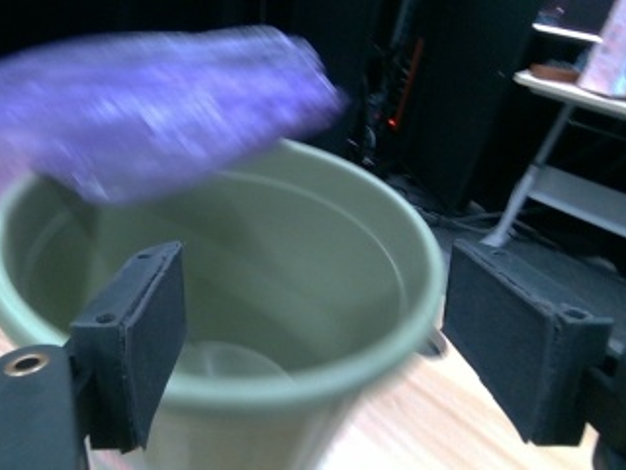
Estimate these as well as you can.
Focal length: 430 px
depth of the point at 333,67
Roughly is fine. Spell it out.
sixty-four inches
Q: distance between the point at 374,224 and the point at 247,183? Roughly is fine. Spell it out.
four inches
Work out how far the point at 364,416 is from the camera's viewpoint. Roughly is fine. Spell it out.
fourteen inches
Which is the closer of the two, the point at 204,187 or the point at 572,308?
the point at 572,308
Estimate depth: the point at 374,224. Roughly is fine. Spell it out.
eleven inches
